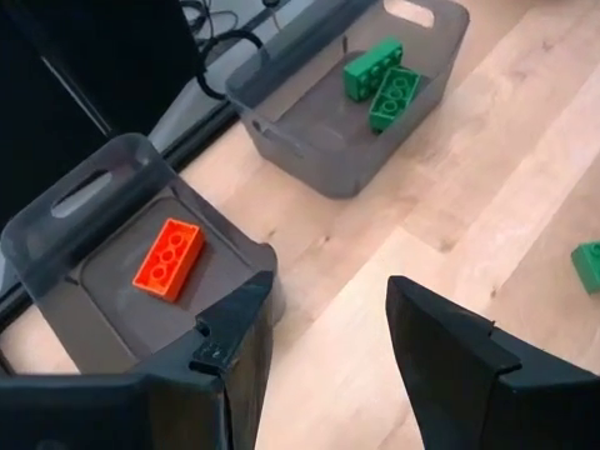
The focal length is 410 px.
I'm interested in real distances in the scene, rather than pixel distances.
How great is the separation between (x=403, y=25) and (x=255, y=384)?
0.41 m

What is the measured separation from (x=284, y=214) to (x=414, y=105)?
0.15 meters

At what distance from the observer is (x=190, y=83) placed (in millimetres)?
1633

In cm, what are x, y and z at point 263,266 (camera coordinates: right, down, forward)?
(-2.8, 3.2, 31.0)

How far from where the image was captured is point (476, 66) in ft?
1.37

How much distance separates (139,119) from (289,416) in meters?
1.41

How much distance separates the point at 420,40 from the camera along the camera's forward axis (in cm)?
39.9

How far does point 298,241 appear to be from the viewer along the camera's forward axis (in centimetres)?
35.3

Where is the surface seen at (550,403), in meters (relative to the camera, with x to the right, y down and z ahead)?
(0.029, 0.021, 0.047)

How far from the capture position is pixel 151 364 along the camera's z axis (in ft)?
0.20

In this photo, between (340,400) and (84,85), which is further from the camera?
(84,85)

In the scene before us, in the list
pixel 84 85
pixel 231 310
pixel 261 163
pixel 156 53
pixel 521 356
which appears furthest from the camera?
pixel 156 53

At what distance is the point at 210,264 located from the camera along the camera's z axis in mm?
352

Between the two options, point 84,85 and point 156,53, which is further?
point 156,53

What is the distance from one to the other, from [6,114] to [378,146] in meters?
1.25

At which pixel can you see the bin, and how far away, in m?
(131,238), 0.378 m

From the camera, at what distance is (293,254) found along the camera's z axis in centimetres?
34.8

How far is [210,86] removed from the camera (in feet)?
5.22
